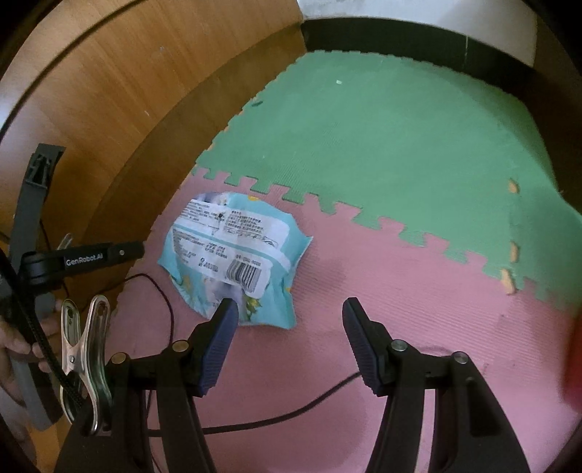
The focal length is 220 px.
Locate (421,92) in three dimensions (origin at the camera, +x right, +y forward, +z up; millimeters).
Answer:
(260, 322, 301)

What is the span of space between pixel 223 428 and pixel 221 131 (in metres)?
0.502

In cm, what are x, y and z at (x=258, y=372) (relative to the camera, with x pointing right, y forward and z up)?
(-3.7, 21.0, -14.2)

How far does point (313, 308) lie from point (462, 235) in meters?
0.195

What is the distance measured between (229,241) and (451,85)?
0.561m

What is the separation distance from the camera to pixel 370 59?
421mm

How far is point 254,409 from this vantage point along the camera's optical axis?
7.59 inches

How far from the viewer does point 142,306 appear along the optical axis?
0.949ft

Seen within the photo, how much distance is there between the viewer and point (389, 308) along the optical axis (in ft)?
0.668

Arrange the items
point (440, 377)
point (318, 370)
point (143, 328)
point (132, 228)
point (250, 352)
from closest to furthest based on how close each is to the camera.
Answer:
1. point (440, 377)
2. point (318, 370)
3. point (250, 352)
4. point (143, 328)
5. point (132, 228)

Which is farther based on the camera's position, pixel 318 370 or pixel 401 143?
pixel 401 143

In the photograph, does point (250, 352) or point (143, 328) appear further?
point (143, 328)

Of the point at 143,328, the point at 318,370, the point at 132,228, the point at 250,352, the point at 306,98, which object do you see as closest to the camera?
the point at 318,370

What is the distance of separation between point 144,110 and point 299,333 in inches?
14.32

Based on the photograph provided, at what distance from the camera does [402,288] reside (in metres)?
0.208

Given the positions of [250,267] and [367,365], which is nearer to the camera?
[367,365]

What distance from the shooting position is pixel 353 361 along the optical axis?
0.192 metres

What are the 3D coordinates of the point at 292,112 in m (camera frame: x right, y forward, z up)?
(0.001, 0.375, 0.245)

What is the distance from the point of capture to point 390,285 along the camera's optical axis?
21.3 centimetres

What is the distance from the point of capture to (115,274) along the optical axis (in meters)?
0.300

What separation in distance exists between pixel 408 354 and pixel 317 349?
0.156 m

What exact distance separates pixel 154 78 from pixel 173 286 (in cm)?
31.5

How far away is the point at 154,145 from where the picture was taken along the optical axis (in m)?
0.281
